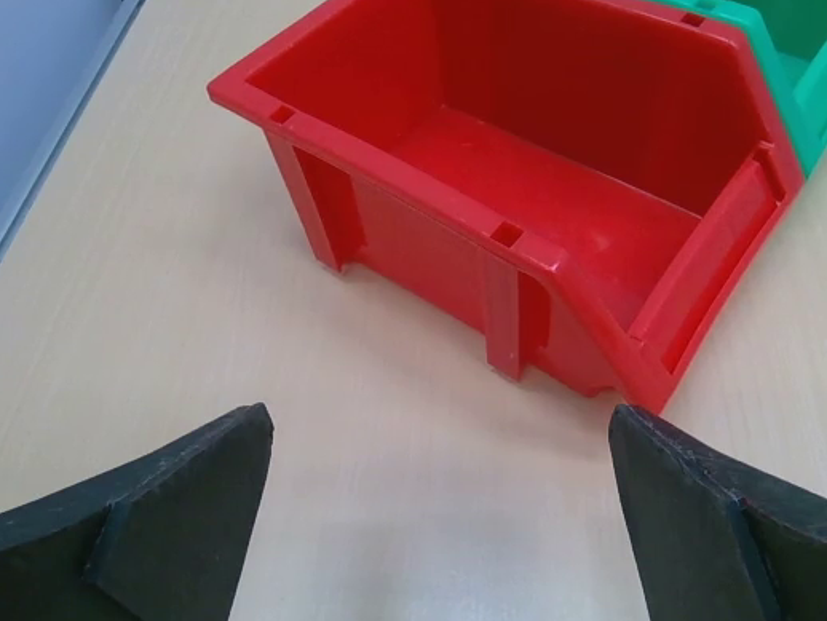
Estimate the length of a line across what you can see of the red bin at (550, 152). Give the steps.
Actual size ≈ 18.3 cm
Edges: (311, 11), (739, 274)
Size in pixels = √((739 − 311)² + (274 − 11)²) = 502 px
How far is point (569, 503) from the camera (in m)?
0.207
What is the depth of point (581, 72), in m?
0.247
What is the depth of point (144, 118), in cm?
33.0
